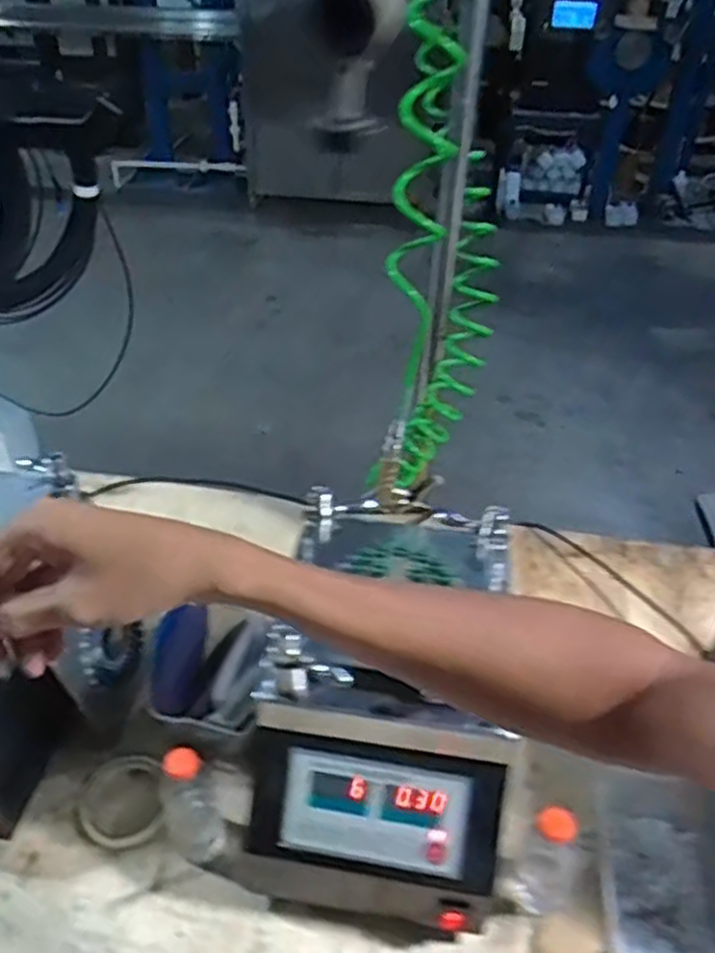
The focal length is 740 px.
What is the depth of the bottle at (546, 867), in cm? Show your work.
Opposite edges: (570, 810), (524, 913)
Physical span ≈ 10.4 cm
Span in pixels = √((570 - 524)² + (913 - 810)²) = 113 px
Distance = focal length · physical span / span in pixels = 740 · 10.4 / 113 = 68.1 cm
